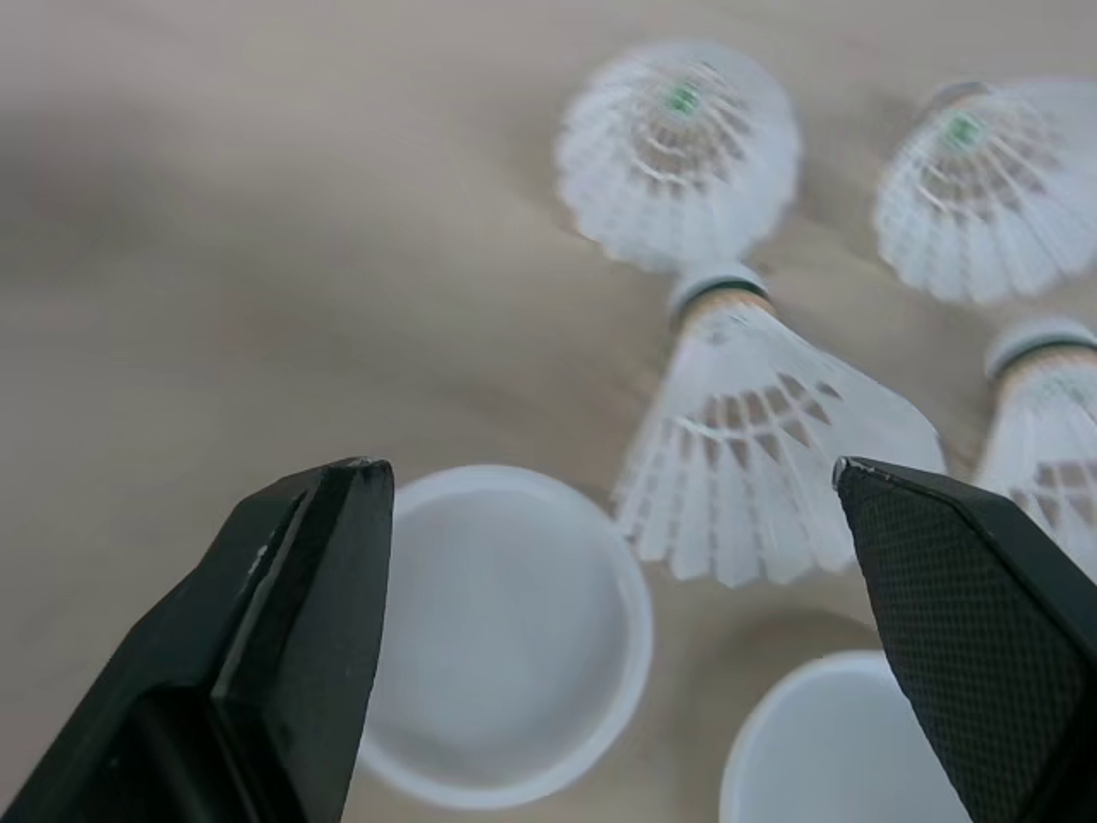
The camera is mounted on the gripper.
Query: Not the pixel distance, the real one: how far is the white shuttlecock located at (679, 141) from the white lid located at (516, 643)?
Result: 13.8 cm.
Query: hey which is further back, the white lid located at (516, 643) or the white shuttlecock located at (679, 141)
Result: The white shuttlecock.
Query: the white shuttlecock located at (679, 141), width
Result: 6.9 cm.
